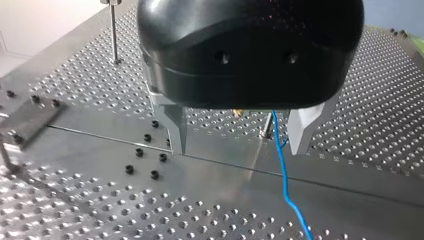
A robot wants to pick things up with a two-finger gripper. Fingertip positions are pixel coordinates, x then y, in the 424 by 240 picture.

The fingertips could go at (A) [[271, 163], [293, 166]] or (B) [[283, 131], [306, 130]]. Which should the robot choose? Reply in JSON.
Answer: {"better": "A", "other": "misses"}

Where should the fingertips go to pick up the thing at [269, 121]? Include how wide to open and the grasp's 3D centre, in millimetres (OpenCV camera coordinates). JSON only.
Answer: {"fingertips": [[270, 158], [290, 158]], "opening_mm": 28, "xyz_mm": [89, 42, 406]}

